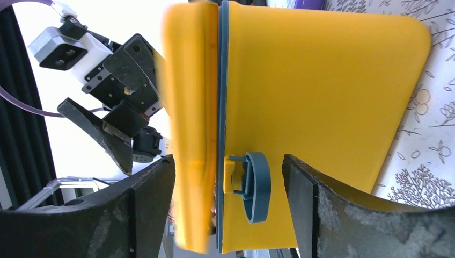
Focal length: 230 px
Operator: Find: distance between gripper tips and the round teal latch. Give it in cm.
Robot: 3
